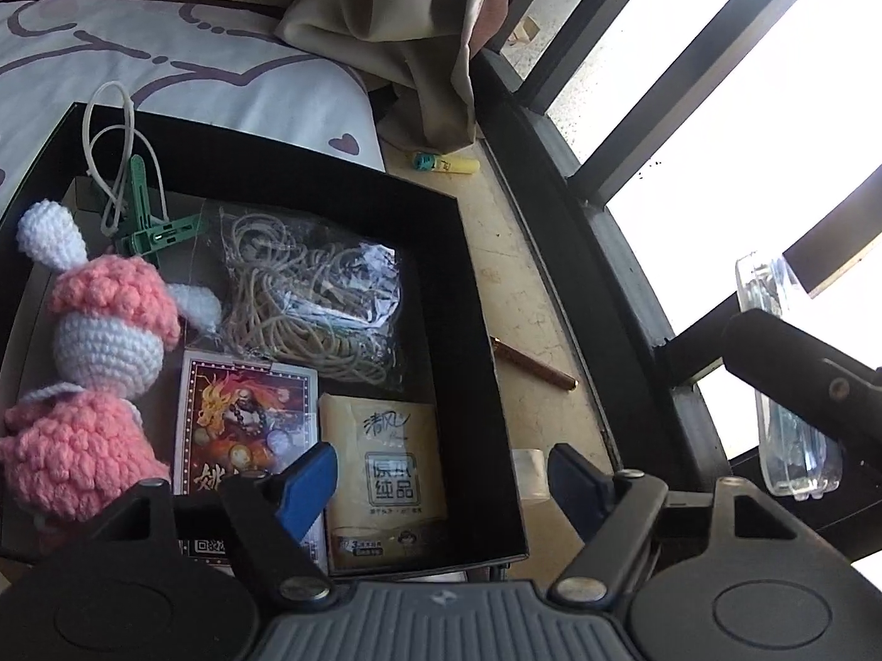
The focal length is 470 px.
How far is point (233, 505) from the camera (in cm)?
8.3
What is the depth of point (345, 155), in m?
0.315
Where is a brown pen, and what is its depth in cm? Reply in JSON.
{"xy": [535, 366], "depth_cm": 36.2}
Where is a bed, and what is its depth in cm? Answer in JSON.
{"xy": [161, 55], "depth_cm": 26.5}
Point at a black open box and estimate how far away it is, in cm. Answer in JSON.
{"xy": [468, 287], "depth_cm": 21.0}
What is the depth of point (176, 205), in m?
0.190
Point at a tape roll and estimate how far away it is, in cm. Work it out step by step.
Location: (529, 472)
Endpoints: (527, 448), (536, 502)
Size in the image = √((536 - 527)² + (502 - 448)²) = 55 px
True size ≈ 3.3 cm
Depth = focal length · true size / size in the image = 470 · 3.3 / 55 = 28.2 cm
